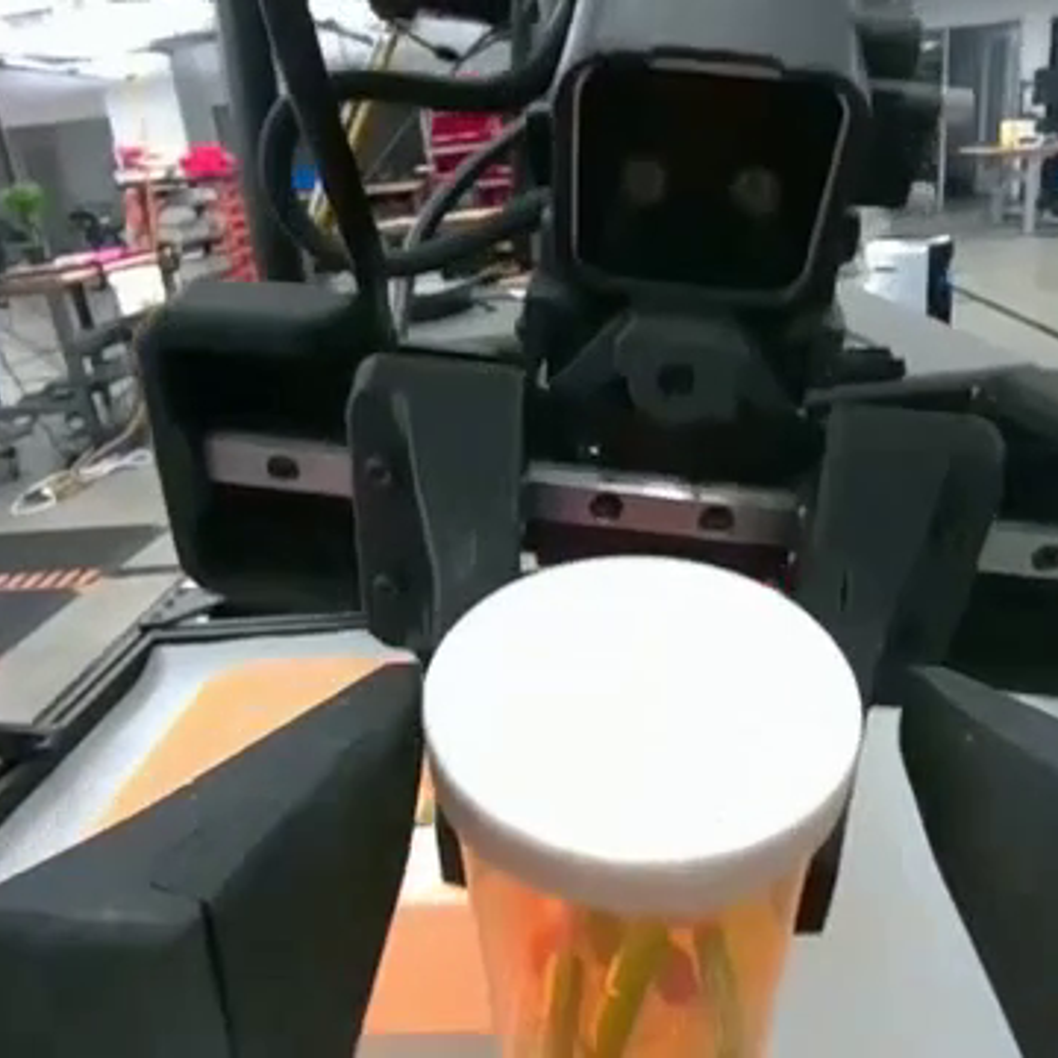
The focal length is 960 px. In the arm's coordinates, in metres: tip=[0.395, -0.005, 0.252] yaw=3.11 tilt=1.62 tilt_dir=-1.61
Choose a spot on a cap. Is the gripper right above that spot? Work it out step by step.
Cap: pixel (642, 695)
Going straight down, the gripper lands at: (669, 703)
Error right in the picture ≈ -0.004 m
Error up in the picture ≈ -0.011 m
Picture right, in the arm's axes = (cos(yaw), sin(yaw)) = (cos(3.11), sin(3.11)) = (-1.000, 0.032)
Picture up, in the arm's axes = (-sin(yaw), cos(yaw)) = (-0.032, -1.000)
Move = error right × picture right + error up × picture up = -0.004 × (-1.000, 0.032) + (-0.011) × (-0.032, -1.000) = (0.004, 0.011) m
Goal = tip + move = (0.395, -0.005) + (0.004, 0.011) = (0.399, 0.006) m
Distance to move = √(0.004² + 0.011²) = 0.012 m
Lined up (within 0.02 m)? 0.012 < 0.02, so yes
